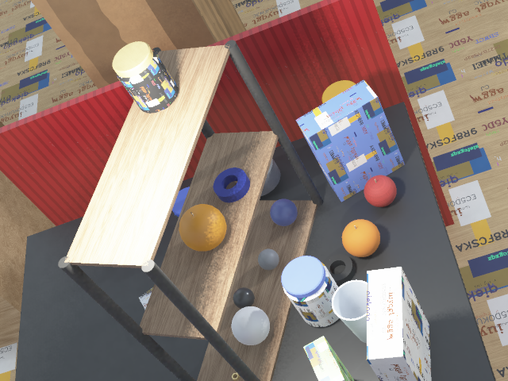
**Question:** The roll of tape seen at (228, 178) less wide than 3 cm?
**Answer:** no

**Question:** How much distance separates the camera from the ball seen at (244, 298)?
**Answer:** about 164 cm

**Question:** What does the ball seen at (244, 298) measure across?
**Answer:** about 4 cm

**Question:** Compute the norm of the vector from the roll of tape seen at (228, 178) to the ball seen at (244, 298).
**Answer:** about 25 cm

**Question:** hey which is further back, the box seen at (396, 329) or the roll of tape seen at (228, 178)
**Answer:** the roll of tape

